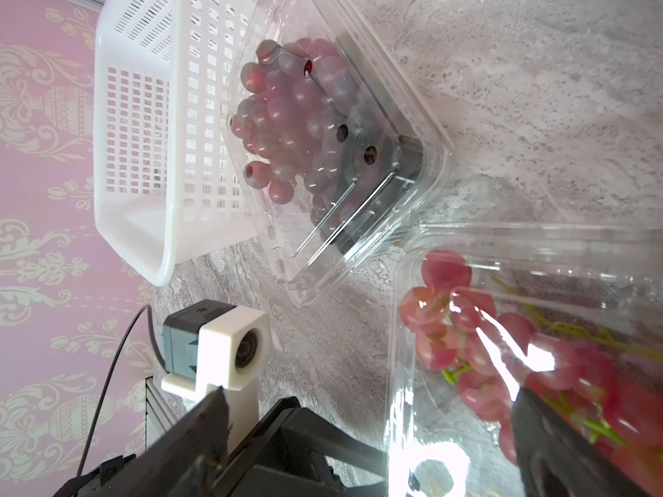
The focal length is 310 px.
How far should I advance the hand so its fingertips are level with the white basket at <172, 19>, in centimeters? Estimated 18.3 cm.
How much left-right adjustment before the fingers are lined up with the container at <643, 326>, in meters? 0.118 m to the right.
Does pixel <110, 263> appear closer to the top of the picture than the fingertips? Yes.
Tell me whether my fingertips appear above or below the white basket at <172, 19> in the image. The fingertips appear below the white basket at <172, 19> in the image.
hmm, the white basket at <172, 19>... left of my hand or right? Confirmed: left.
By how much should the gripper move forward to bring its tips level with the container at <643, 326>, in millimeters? Approximately 38 mm.
